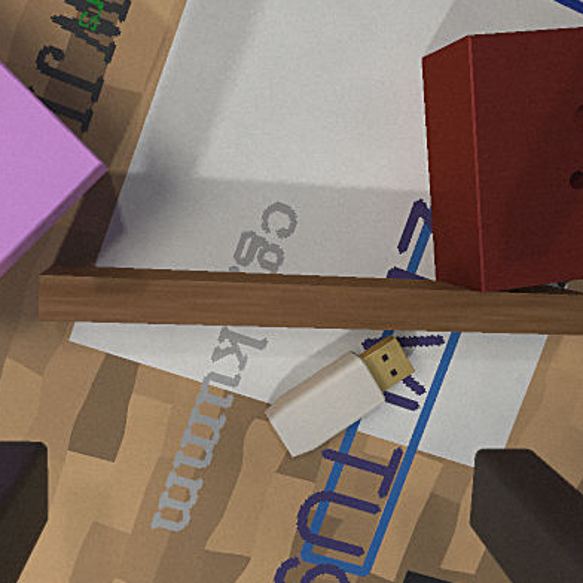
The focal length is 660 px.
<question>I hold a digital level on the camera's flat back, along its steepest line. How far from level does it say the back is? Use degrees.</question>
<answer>About 16°</answer>
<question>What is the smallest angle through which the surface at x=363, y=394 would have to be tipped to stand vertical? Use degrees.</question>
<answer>About 90°</answer>
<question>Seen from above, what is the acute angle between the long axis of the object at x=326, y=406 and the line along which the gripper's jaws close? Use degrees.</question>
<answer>About 33°</answer>
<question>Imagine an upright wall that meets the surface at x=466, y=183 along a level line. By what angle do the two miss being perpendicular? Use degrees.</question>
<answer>About 90°</answer>
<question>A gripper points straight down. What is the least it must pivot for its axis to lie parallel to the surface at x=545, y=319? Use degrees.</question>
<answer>About 90°</answer>
